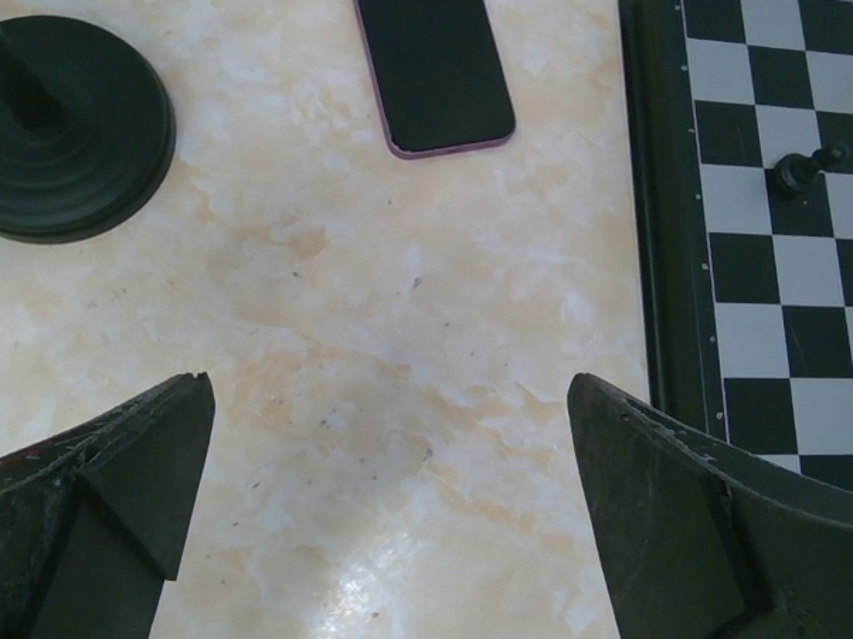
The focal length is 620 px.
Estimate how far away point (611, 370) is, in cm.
31.7
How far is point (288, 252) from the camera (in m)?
0.303
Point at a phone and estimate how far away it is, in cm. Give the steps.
Position in the image: (420, 0)
Endpoints: (370, 64), (492, 35)
Apparent size = sqrt((492 - 370)**2 + (64 - 35)**2) = 125 px
Actual size ~ 7.0 cm
Depth = focal length * actual size / apparent size = 620 * 7.0 / 125 = 34.7 cm
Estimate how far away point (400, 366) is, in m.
0.301
